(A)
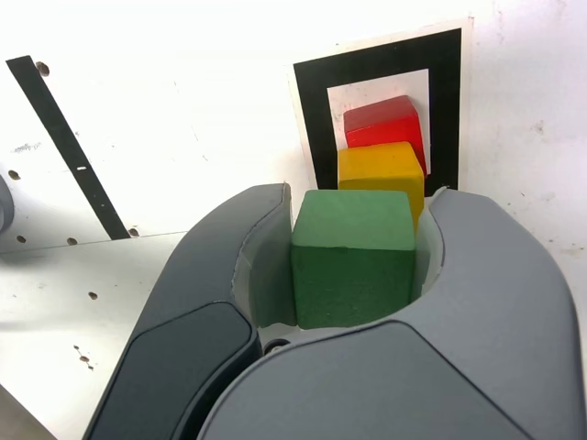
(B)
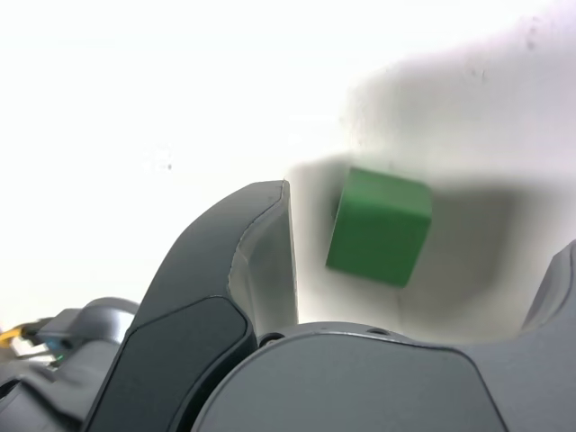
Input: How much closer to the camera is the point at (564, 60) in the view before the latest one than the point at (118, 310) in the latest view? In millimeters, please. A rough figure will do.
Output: 71
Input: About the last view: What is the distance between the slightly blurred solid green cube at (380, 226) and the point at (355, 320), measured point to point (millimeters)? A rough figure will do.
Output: 102
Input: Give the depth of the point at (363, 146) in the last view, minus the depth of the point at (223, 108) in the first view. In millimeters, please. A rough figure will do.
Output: -60
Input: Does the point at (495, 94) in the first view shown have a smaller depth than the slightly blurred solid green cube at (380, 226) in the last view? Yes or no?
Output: No.
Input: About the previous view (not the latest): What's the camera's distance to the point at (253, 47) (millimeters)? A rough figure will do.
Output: 218
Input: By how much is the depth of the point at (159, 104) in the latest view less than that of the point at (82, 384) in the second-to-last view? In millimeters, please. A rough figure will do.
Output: 254
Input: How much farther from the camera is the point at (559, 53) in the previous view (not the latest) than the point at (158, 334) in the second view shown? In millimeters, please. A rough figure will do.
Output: 133
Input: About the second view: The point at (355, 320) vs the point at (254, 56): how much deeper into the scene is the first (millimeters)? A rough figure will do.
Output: 59
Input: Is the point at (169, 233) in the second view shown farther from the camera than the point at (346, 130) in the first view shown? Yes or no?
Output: Yes.
